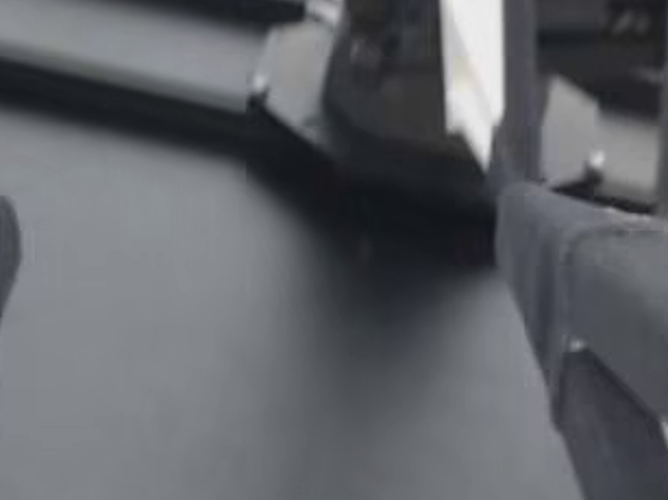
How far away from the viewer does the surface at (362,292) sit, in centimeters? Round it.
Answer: Roughly 65cm
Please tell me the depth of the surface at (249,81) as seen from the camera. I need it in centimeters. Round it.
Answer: Roughly 80cm
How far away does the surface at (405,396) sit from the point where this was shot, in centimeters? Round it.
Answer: Roughly 59cm
